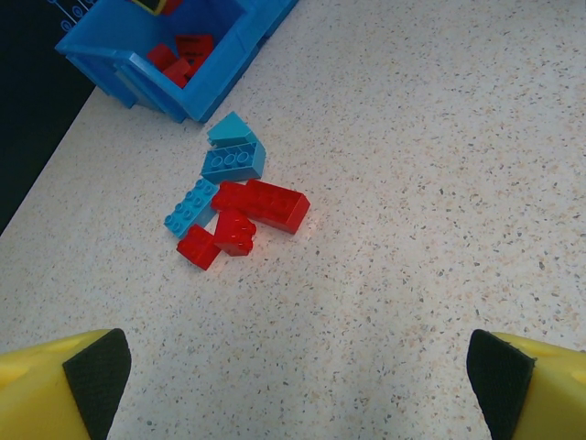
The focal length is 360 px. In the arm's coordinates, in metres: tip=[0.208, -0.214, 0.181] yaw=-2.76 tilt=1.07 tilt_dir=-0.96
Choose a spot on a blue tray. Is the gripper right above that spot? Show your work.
Blue tray: pixel (233, 64)
Spot straight below the gripper: (402, 401)
Gap right in the picture ≈ -0.140 m
Gap up in the picture ≈ 0.366 m
Picture right, in the arm's axes = (cos(yaw), sin(yaw)) = (cos(-2.76), sin(-2.76)) = (-0.928, -0.372)
Picture up, in the arm's axes = (-sin(yaw), cos(yaw)) = (0.372, -0.928)
Move = gap right × picture right + gap up × picture up = -0.140 × (-0.928, -0.372) + 0.366 × (0.372, -0.928) = (0.266, -0.288) m
Target = tip + move = (0.208, -0.214) + (0.266, -0.288) = (0.474, -0.502) m
Distance to move = √(0.266² + (-0.288)²) = 0.392 m
Lined up (within 0.02 m)? 0.392 ≥ 0.02, so no
